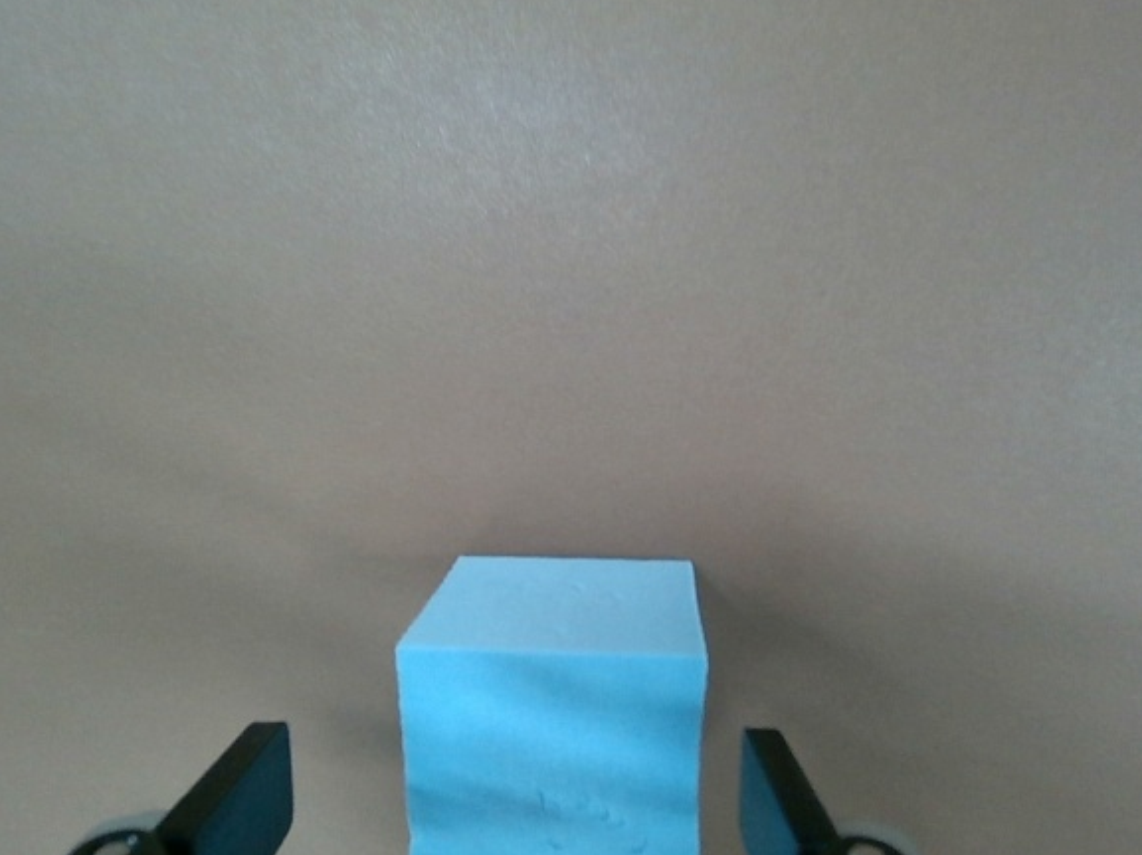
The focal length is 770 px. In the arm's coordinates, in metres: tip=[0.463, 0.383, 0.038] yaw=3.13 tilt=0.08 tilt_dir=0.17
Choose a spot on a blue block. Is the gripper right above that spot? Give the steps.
Blue block: at (553, 677)
Going straight down, the gripper lands at: (522, 743)
Gap right in the image ≈ 0.009 m
Gap up in the image ≈ 0.024 m
Image right, in the arm's axes = (cos(yaw), sin(yaw)) = (cos(3.13), sin(3.13)) = (-1.000, 0.012)
Image up, in the arm's axes = (-sin(yaw), cos(yaw)) = (-0.012, -1.000)
Move = gap right · image right + gap up · image up = 0.009 · (-1.000, 0.012) + 0.024 · (-0.012, -1.000) = (-0.009, -0.024) m
Target = tip + move = (0.463, 0.383) + (-0.009, -0.024) = (0.454, 0.359) m
Length of the move = √((-0.009)² + (-0.024)²) = 0.026 m
Lined up (within 0.02 m)? 0.026 ≥ 0.02, so no
